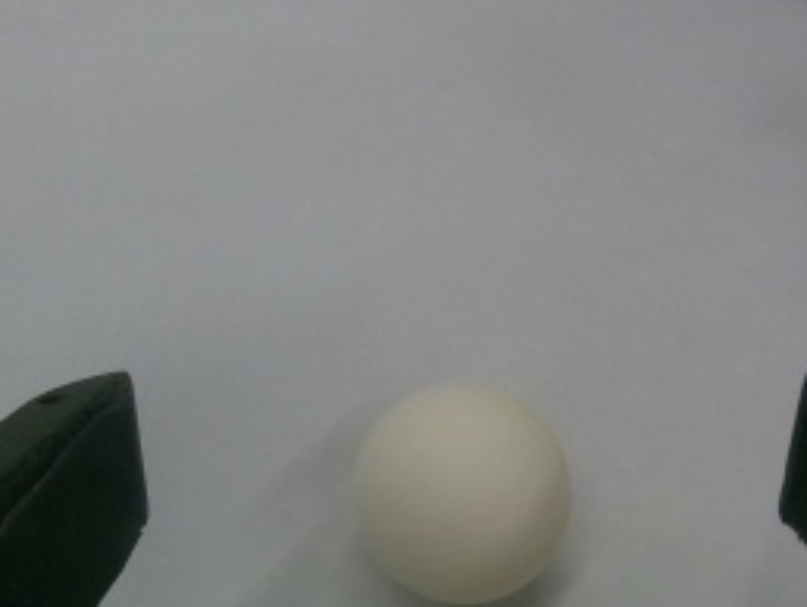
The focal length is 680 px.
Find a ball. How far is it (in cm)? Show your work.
Pixel: (467, 495)
Endpoints: (461, 383), (461, 605)
Apparent span = 605 - 383 = 222 px
Real span ≈ 3.9 cm
Depth = focal length × real span / apparent span = 680 × 3.9 / 222 = 11.9 cm
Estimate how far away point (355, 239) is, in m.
0.209
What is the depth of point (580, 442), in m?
0.166
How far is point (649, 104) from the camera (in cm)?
29.4
